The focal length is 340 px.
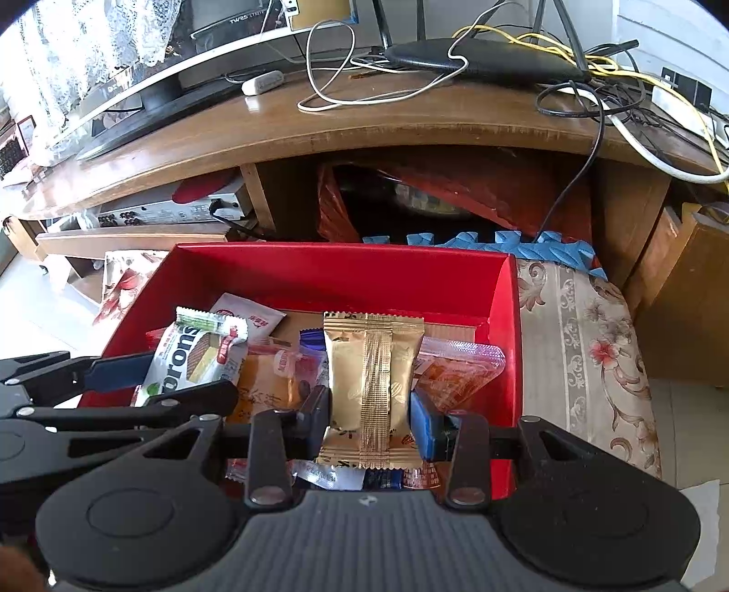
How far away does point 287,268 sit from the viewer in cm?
26.0

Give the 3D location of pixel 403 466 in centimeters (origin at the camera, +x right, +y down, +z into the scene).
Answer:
(1.5, 6.1, 13.0)

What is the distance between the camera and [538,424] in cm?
8.2

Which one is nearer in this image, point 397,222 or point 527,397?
point 527,397

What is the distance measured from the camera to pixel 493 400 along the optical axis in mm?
182

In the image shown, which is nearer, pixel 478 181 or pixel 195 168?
pixel 195 168

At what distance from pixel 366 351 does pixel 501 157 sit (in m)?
0.296

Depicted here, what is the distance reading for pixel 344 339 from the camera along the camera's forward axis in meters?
0.150

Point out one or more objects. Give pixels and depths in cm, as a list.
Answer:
- wooden TV stand (410,122): 21.9 cm

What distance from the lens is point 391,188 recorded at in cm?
36.5

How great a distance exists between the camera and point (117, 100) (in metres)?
0.421

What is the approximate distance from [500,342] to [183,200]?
1.189ft

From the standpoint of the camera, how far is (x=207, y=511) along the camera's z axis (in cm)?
4.8

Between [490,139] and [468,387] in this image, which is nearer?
[468,387]

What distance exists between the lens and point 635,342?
215 millimetres

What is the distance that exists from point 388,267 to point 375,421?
12.7cm

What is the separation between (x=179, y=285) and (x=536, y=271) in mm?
316

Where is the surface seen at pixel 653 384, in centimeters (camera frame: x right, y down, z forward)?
(37.3, 8.7, 32.0)
